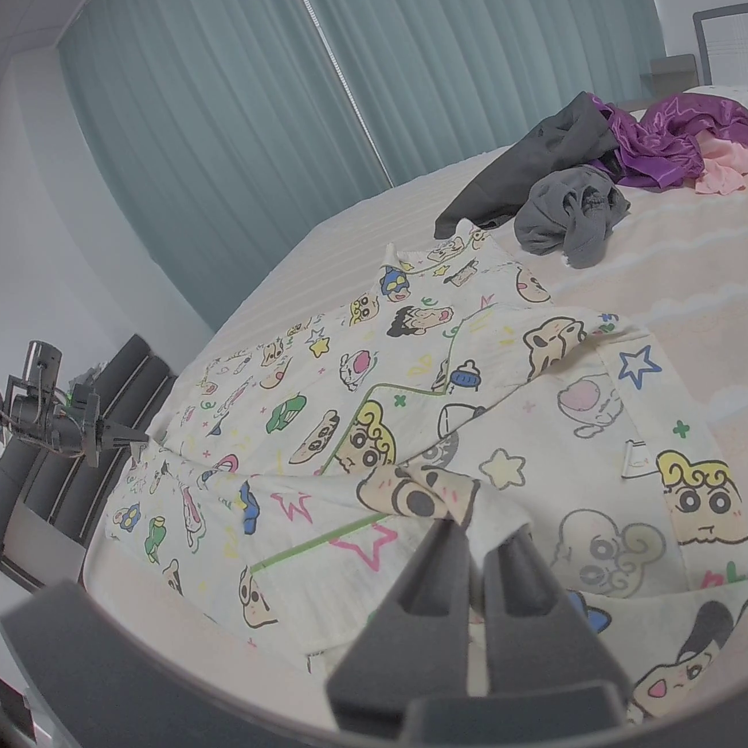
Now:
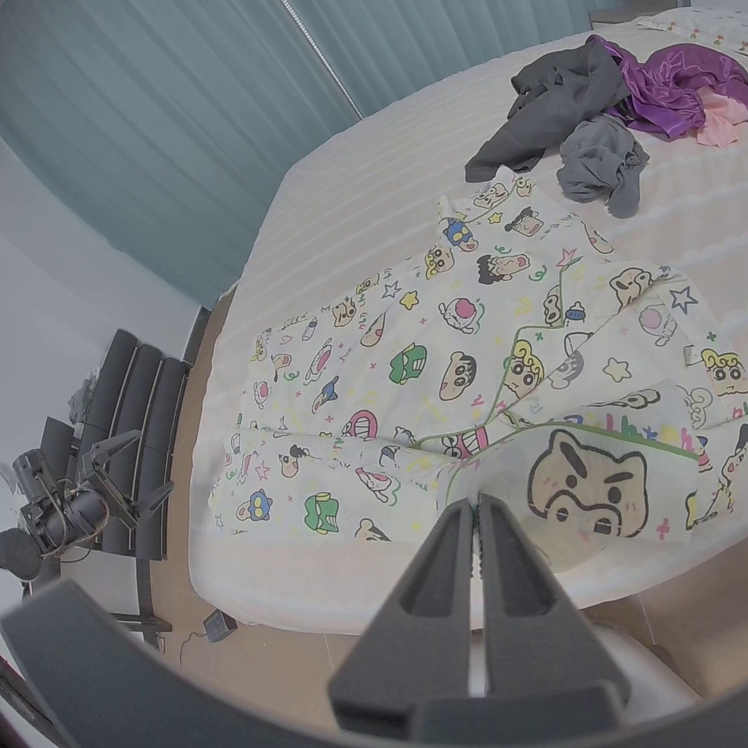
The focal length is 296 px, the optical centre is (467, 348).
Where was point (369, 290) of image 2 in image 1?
[298, 333]
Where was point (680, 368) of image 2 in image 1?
[611, 481]
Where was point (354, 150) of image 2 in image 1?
[368, 213]
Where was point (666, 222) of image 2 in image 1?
[638, 270]
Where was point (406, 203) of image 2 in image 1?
[375, 257]
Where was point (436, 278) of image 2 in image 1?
[355, 327]
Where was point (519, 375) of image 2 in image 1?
[358, 449]
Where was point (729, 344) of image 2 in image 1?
[714, 445]
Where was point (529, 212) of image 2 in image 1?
[472, 263]
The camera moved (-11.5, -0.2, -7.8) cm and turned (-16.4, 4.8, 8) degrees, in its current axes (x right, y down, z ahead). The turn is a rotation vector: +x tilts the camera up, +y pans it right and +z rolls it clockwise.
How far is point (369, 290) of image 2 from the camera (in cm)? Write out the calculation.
Match in image 1: (298, 333)
Lens distortion: too large to triangulate
Depth: about 38.7 cm
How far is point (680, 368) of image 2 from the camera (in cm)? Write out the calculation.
Match in image 1: (611, 481)
Lens distortion: too large to triangulate
Depth: about 20.9 cm
